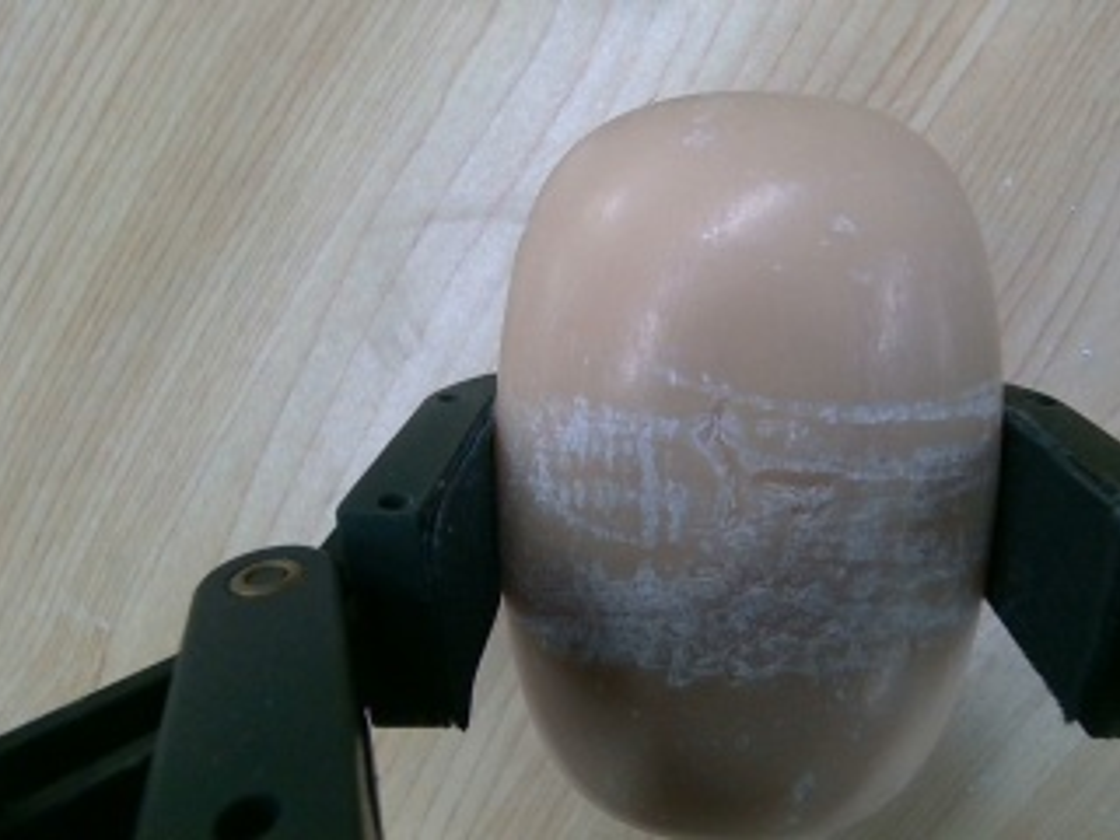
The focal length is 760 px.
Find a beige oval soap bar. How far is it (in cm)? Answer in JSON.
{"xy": [754, 390], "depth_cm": 6.5}
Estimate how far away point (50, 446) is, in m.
0.149
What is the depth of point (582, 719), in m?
0.075
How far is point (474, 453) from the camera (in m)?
0.076
